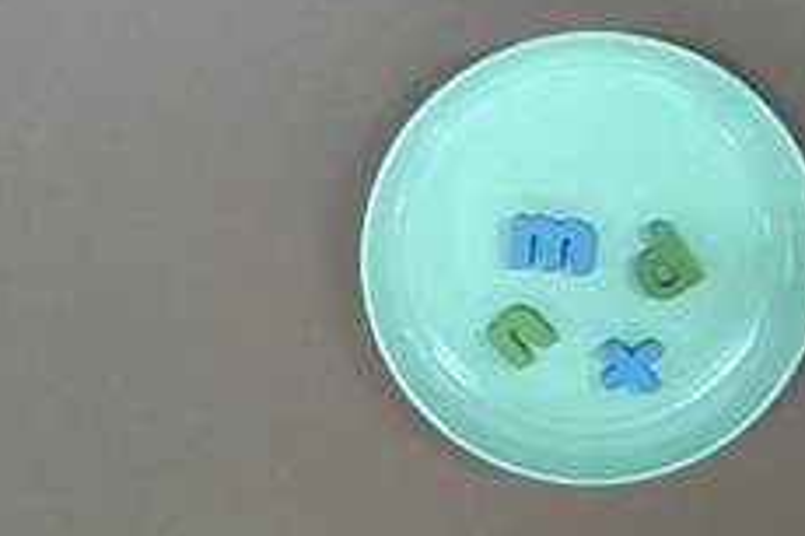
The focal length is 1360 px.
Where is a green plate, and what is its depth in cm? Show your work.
Position in the image: (589, 232)
Edge pixels: (593, 33), (593, 485)
Apparent span = 485 - 33 = 452 px
Real span ≈ 19.9 cm
Distance from the camera = focal length × real span / apparent span = 1360 × 19.9 / 452 = 59.9 cm
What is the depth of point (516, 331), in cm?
60.8
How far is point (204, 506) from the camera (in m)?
0.64
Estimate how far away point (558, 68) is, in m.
0.59
